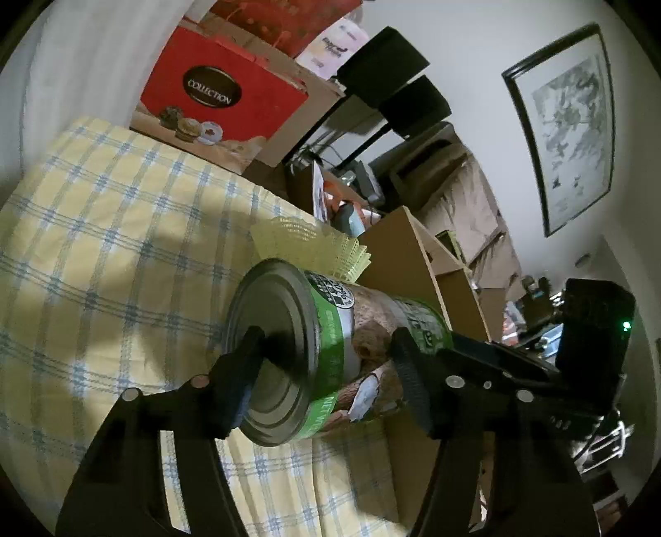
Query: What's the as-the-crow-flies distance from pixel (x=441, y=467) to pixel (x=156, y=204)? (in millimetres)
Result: 225
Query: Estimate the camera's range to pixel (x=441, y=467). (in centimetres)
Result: 4
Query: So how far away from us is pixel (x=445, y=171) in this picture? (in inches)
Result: 36
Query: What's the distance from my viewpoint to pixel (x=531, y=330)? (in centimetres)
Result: 265
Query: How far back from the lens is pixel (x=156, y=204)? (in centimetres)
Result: 16
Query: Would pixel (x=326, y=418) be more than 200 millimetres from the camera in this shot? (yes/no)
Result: no
